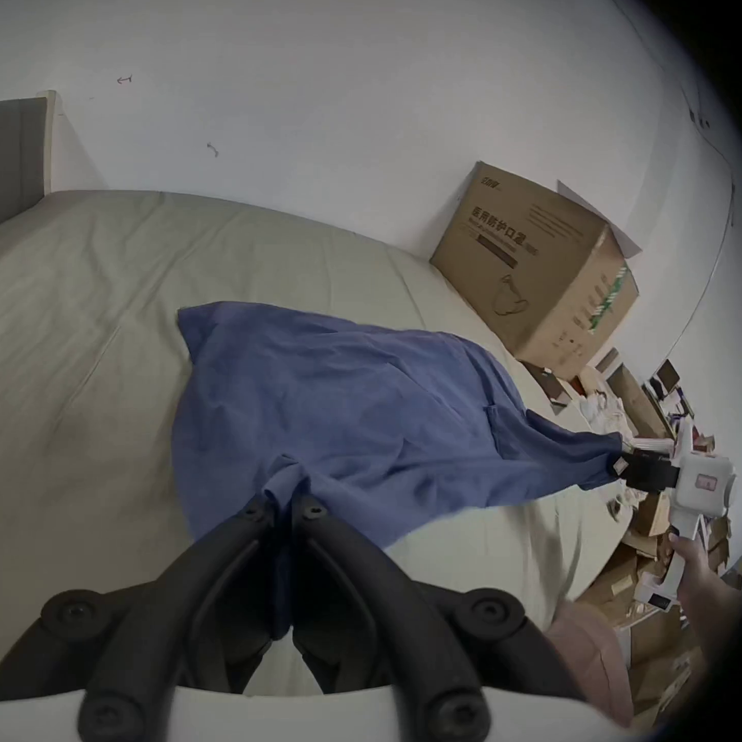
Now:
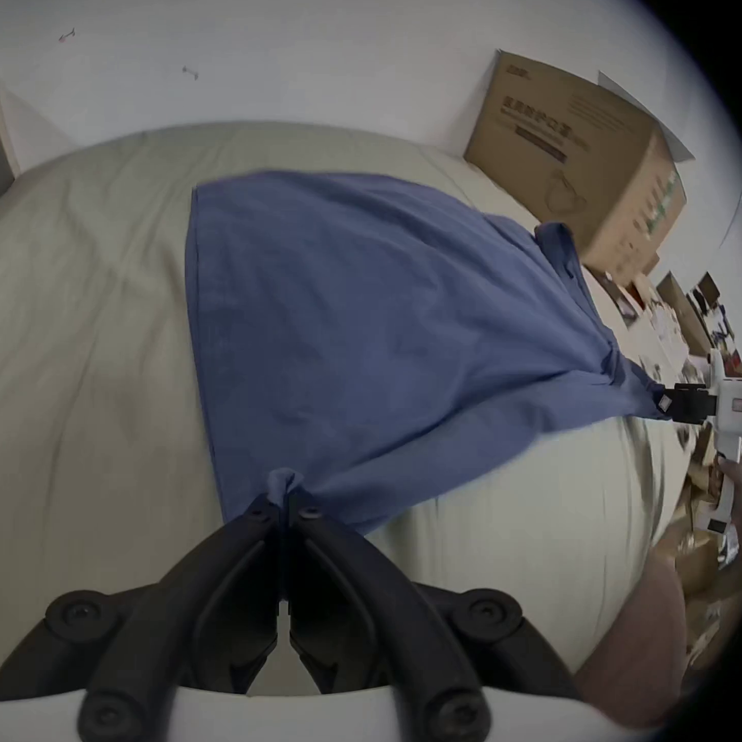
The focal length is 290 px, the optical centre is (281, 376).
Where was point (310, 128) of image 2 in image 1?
[299, 222]
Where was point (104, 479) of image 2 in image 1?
[90, 443]
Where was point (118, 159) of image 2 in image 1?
[137, 214]
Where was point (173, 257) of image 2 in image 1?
[165, 317]
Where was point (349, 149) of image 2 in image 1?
[324, 248]
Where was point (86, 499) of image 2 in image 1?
[74, 453]
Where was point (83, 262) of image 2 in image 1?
[99, 299]
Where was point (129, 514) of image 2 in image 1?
[102, 466]
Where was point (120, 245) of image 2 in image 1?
[129, 295]
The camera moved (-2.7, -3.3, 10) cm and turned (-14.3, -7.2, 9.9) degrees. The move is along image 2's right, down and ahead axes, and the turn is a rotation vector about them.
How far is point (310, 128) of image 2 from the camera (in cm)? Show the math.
Same point in image 1: (299, 222)
Lens distortion: too large to triangulate
Estimated depth ≈ 58.3 cm
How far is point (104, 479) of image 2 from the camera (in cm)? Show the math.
Same point in image 1: (90, 443)
Lens distortion: too large to triangulate
Estimated depth ≈ 14.0 cm
